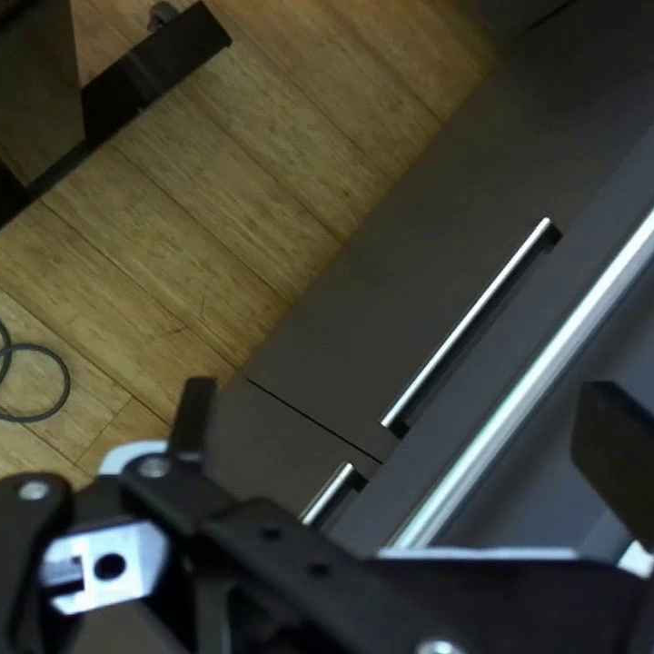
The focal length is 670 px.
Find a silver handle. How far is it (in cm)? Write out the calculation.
Pixel: (543, 225)
Endpoints: (383, 425), (549, 219)
Span in the image = √((549 − 383)² + (425 − 219)²) = 265 px
Physical span ≈ 17.3 cm
Distance from the camera = focal length × physical span ÷ span in the image = 670 × 17.3 ÷ 265 = 43.7 cm
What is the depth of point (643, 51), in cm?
57.6
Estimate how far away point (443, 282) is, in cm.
56.3
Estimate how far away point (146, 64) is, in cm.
92.7
